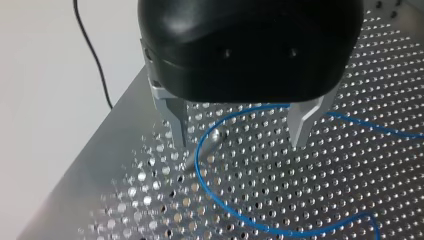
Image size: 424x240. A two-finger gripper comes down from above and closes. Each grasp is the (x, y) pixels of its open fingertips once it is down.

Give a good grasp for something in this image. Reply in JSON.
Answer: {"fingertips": [[212, 116], [228, 137]]}

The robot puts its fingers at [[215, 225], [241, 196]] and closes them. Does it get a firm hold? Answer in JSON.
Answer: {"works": true}

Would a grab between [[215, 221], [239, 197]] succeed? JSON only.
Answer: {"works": true}

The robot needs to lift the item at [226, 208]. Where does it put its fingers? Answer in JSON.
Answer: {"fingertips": [[192, 172], [236, 220]]}

